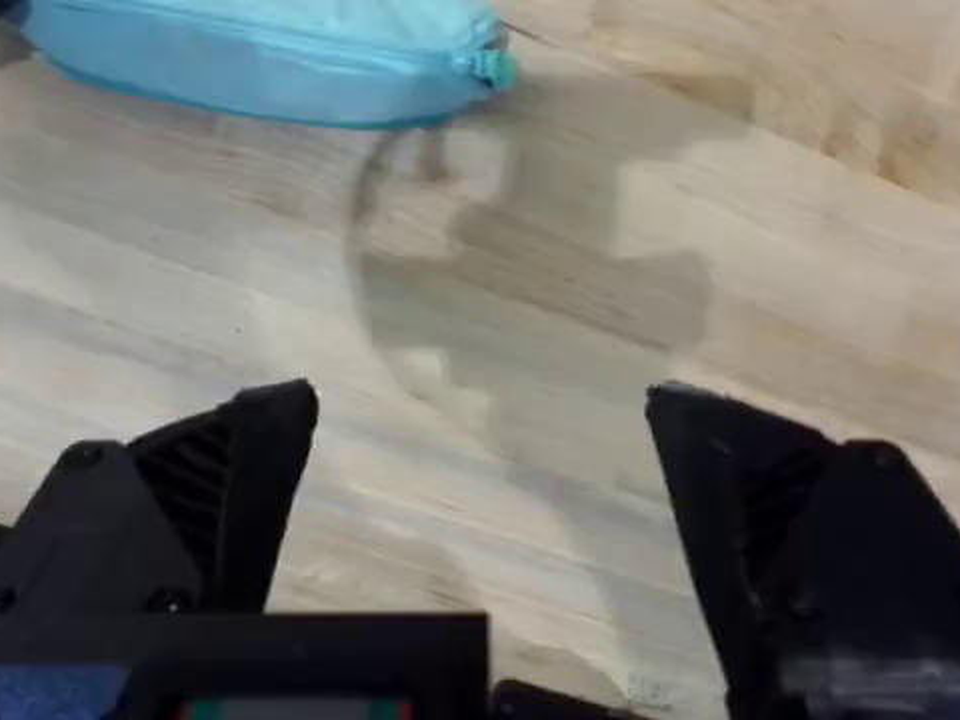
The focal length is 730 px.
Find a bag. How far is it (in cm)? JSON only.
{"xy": [271, 49], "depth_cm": 30.6}
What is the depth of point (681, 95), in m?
0.395
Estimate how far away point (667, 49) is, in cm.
38.9
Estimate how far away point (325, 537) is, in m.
0.461
